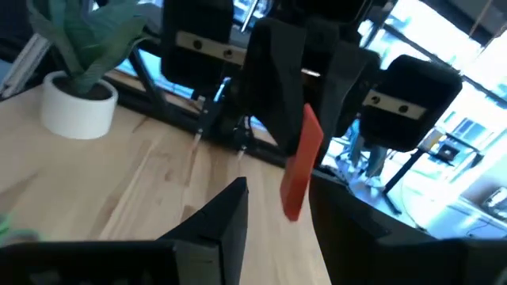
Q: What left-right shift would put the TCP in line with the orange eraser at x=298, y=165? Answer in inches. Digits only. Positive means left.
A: -0.2
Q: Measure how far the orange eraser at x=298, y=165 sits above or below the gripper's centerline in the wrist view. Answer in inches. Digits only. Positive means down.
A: -0.4
